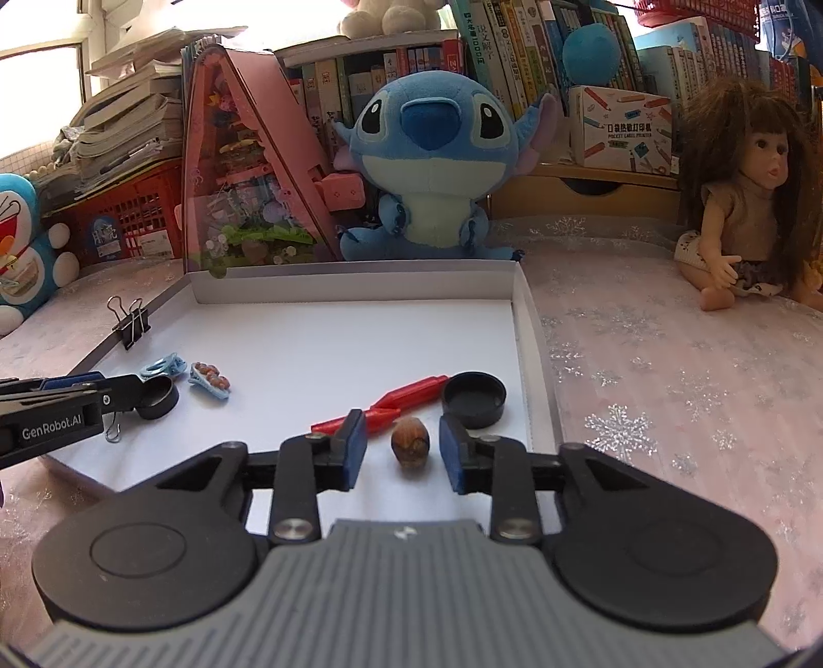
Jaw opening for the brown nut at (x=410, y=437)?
16 millimeters
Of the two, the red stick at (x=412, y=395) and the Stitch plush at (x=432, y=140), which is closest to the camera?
the red stick
